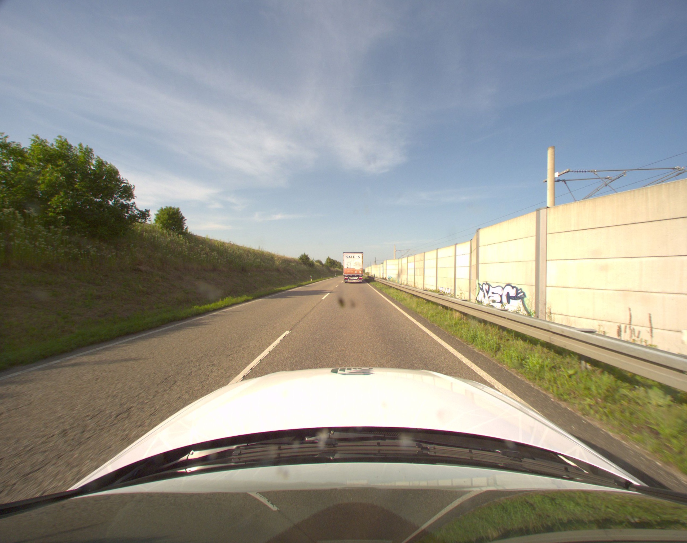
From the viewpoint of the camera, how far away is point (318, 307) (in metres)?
11.4

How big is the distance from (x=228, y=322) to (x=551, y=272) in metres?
11.7

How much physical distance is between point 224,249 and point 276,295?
13.8 meters

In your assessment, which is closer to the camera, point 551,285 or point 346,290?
point 551,285

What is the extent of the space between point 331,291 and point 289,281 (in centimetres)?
1813

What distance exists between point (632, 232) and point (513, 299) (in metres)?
4.85

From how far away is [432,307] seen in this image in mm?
9876

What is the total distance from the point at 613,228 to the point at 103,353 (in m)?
13.9

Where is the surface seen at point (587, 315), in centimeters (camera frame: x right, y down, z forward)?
(811, 152, 870)

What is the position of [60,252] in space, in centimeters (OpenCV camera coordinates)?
(-1146, -70, 1022)

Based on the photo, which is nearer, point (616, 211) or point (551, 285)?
point (616, 211)

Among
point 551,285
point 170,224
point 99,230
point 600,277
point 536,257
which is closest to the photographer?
point 600,277

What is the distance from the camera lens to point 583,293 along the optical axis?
8.82 meters

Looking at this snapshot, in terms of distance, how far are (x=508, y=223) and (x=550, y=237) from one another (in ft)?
8.66

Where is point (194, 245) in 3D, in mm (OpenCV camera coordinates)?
(-13265, -2116, 22232)

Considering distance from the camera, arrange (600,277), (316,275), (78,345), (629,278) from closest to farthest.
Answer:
(78,345), (629,278), (600,277), (316,275)

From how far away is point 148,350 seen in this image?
5.24 meters

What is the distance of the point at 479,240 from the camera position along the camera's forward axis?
1505 cm

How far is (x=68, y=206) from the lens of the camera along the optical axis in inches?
432

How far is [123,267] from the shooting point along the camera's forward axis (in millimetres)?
12453

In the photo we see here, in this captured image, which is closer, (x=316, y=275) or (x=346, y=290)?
(x=346, y=290)

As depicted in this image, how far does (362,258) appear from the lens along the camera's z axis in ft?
107

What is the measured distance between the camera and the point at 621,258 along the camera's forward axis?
795 cm
